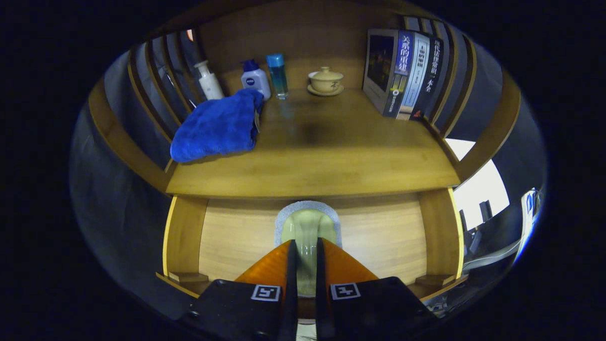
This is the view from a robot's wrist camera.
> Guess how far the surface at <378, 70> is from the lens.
255 millimeters
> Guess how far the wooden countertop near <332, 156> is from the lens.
235 millimeters
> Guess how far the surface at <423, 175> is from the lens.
202 millimeters
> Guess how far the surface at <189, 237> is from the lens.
240 millimeters
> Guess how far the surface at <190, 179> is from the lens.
228 millimeters
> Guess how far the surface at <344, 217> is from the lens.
288 millimeters
